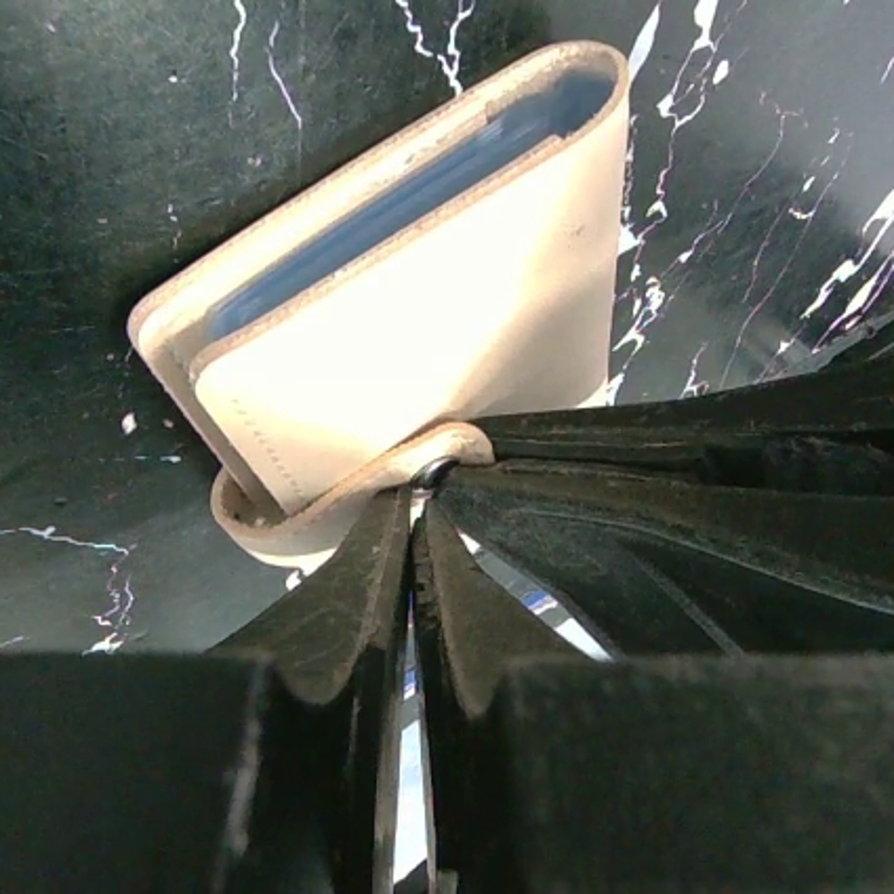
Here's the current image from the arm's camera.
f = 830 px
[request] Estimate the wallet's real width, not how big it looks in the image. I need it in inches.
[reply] 2.8
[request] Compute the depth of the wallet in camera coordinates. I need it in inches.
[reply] 4.4
